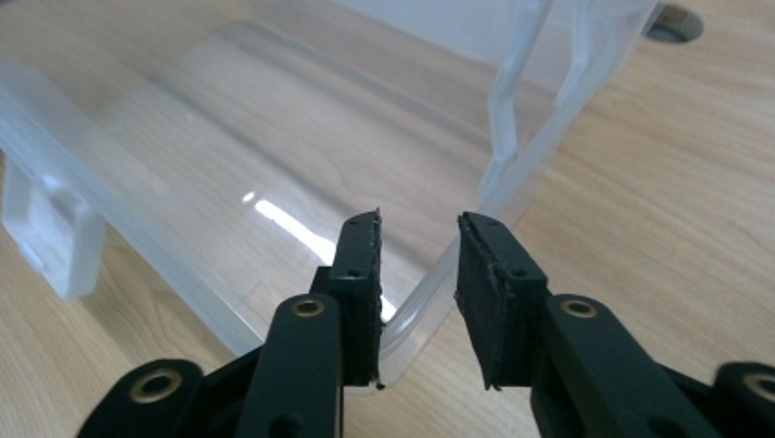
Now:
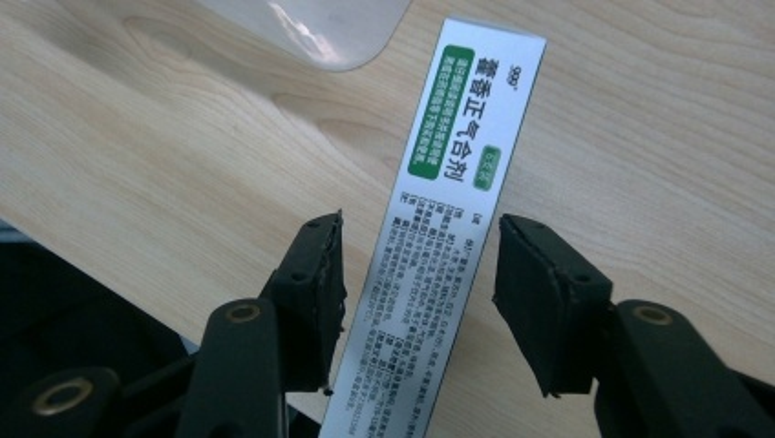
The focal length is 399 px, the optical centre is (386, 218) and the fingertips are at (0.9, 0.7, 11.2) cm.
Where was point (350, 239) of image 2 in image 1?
out of view
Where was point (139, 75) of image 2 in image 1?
[147, 352]
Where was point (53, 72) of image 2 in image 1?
[66, 330]
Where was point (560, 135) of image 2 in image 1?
out of view
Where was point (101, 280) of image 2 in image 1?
out of view
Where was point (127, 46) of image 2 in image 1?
[148, 319]
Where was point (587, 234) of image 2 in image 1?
out of view
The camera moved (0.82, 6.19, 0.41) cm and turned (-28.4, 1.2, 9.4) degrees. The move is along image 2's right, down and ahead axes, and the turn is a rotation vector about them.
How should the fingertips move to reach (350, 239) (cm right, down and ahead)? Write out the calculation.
In image 1: out of view, so can't triangulate
Depth ≈ 20.1 cm
Right of the camera = (x − centre x) × depth ÷ focal length = (350 − 386) × 20.1 ÷ 399 = -1.8 cm
Down from the camera = (y − centre y) × depth ÷ focal length = (239 − 218) × 20.1 ÷ 399 = 1.1 cm
Offset = (right, down, depth) − fingertips = (-1.8, 1.1, 20.1) − (0.9, 0.7, 11.2) = (-2.7, 0.4, 8.9) cm
Is that point where the fingertips would close? no
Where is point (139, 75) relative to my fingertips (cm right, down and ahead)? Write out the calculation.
In image 1: (147, 352)
Lens distortion: small
Corrected for the turn = (147, 352) rotated by (28.4, -1.2, -9.4) degrees = (158, 186)
Shift in y = 186 − 75 = 111 px
Pixels from centre = 186 − 218 = -32 px
Depth = (focal length × move down − pixels from centre × move ahead) ÷ shift = (399 × 6.19 − (-32) × 0.41) ÷ 111 = (2469.81 − (-13.12)) ÷ 111 = 2482.93 ÷ 111 = 22.4 cm
Right of the camera ≈ -14.1 cm
Down from the camera ≈ -8.1 cm
Offset = (right, down, depth) − fingertips = (-14.1, -8.1, 22.4) − (0.9, 0.7, 11.2) = (-15.0, -8.8, 11.2) cm
Is that point where the fingertips would close? no
